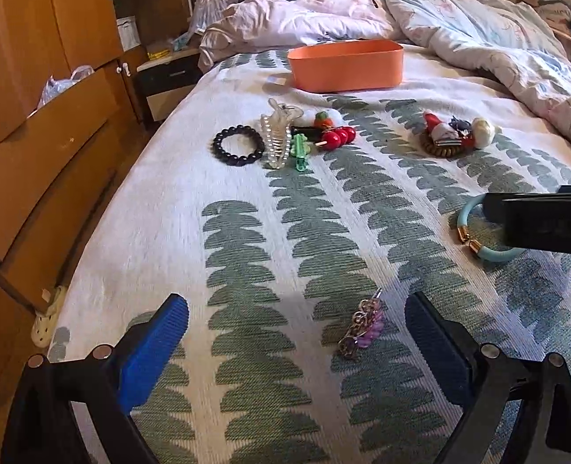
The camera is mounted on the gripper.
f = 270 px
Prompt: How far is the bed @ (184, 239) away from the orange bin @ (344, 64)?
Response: 35.1 centimetres

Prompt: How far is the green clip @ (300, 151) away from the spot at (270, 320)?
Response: 18.1 centimetres

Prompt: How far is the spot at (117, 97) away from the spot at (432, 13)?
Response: 155.0 centimetres

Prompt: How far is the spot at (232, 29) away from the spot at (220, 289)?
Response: 91.8 centimetres

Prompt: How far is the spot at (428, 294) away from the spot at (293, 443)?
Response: 12.0 centimetres

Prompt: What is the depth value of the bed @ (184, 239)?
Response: 20.4 centimetres

